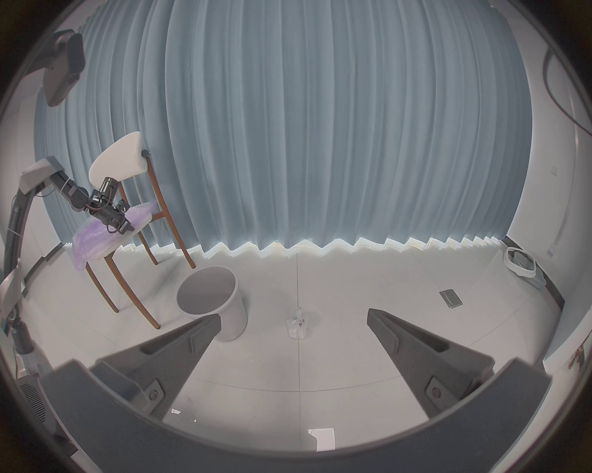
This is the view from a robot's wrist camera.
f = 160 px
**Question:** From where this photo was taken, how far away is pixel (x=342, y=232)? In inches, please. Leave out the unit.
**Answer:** 37.9

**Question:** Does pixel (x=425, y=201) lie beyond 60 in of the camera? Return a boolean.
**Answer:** False

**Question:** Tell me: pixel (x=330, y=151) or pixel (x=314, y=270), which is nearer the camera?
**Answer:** pixel (x=330, y=151)

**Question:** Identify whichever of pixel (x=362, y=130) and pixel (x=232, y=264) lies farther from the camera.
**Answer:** pixel (x=232, y=264)

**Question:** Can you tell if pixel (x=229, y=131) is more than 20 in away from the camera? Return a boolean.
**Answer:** True

